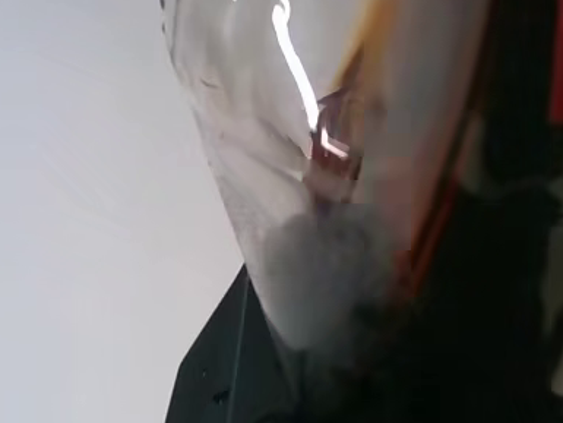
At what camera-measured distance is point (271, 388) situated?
66 mm

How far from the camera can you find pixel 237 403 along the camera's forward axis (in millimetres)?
65

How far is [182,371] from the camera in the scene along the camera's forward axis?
0.230 ft

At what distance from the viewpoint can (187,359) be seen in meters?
0.072
